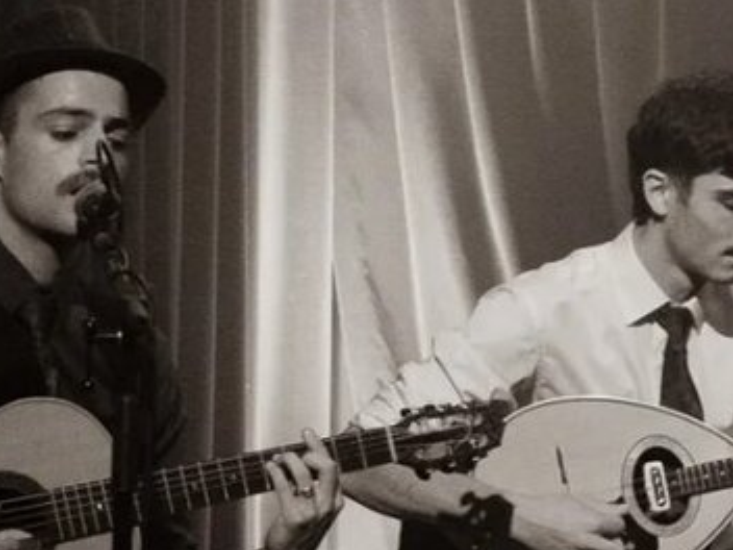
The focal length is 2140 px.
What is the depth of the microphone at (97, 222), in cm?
259.6
